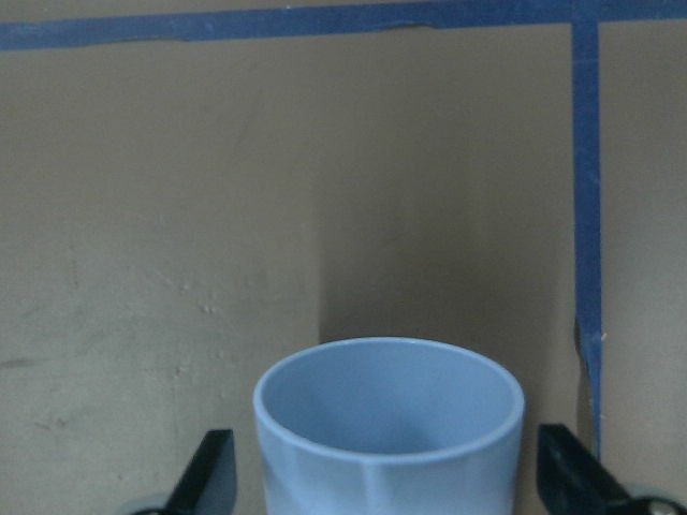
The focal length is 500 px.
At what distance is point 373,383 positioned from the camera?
0.601 ft

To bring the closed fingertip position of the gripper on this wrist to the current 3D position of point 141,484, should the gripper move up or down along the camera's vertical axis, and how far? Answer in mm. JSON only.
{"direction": "down", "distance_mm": 30}

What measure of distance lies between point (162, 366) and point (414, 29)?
15.5cm

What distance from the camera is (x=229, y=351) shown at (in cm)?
18.9

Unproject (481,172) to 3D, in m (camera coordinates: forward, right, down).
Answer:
(0.184, 0.050, -0.032)

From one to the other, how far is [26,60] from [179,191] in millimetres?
71

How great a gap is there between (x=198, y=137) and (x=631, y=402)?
0.19m

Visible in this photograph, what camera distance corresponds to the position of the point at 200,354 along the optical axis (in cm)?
18.9

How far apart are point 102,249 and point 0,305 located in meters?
0.04

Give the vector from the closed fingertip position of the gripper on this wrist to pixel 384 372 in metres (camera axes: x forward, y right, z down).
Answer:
(0.022, 0.002, -0.016)

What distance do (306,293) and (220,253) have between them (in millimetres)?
35

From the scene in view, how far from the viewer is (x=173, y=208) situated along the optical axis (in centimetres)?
18.3

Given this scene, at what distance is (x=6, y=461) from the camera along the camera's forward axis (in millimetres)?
192

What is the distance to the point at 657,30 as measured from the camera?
0.590 feet

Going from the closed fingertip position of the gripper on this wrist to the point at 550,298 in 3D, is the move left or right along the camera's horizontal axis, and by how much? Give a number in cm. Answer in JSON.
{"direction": "right", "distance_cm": 6.6}

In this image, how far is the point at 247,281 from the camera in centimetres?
18.6

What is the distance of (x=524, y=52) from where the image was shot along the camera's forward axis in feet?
0.59

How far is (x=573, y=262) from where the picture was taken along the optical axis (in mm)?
188

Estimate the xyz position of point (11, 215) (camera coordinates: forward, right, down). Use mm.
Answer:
(182, -123, -16)

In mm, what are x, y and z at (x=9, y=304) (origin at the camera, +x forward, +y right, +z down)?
(186, -126, 17)

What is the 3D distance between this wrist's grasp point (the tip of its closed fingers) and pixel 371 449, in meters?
0.03

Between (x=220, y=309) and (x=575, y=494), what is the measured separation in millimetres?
128
